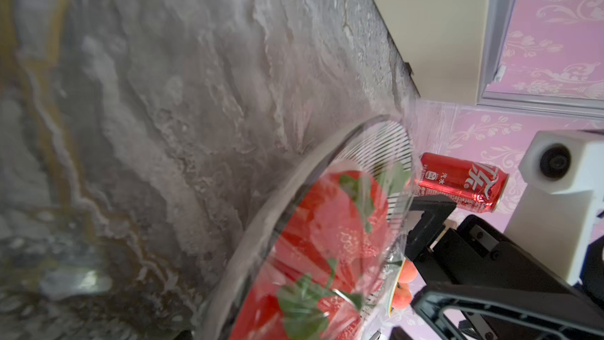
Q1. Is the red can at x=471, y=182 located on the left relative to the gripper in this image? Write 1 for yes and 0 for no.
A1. 0

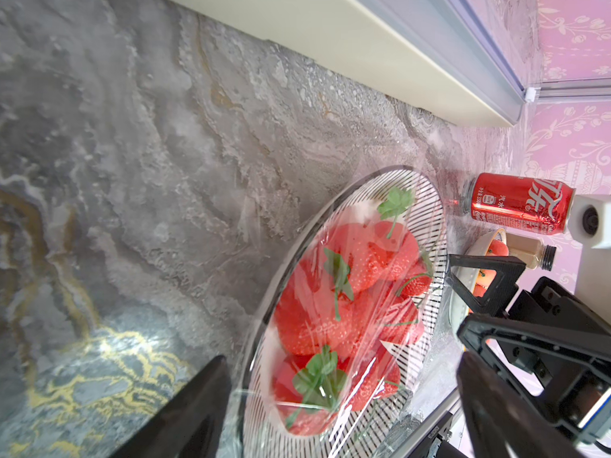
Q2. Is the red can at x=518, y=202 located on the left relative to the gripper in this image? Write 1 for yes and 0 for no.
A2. 0

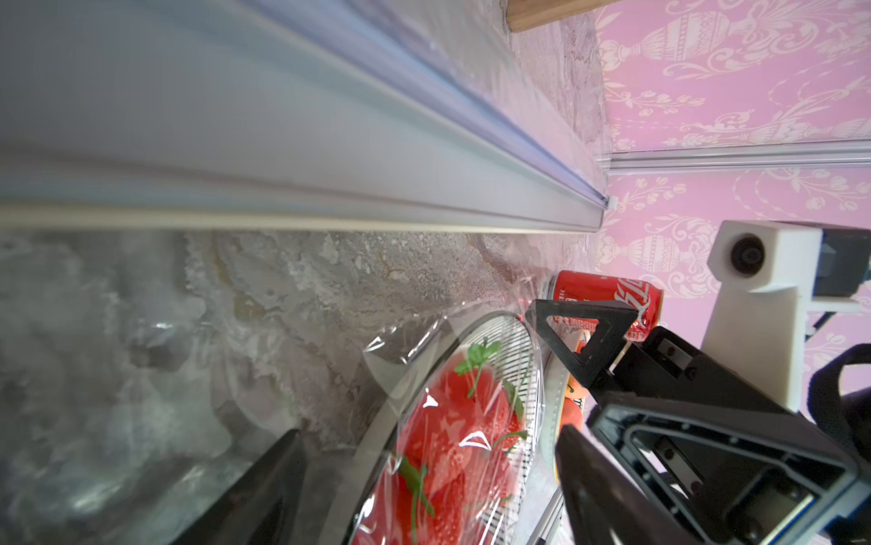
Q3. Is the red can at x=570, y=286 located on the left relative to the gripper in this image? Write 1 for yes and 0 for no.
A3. 0

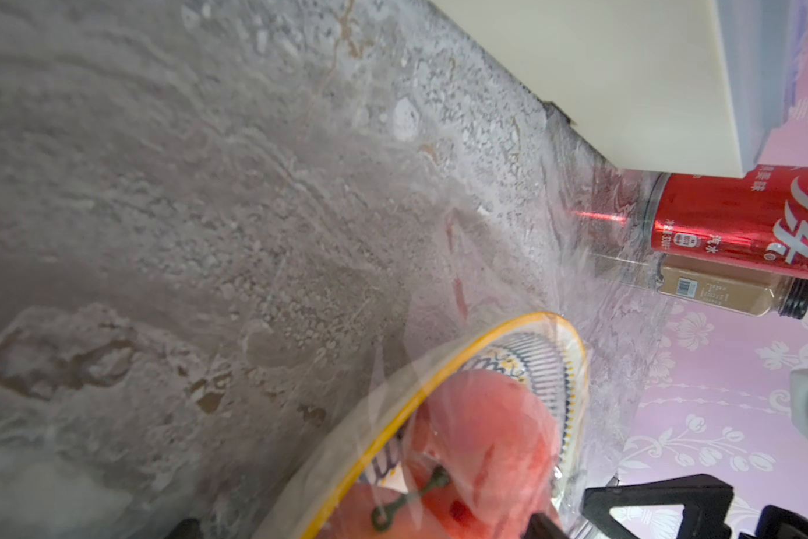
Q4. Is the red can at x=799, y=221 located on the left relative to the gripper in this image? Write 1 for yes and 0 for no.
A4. 0

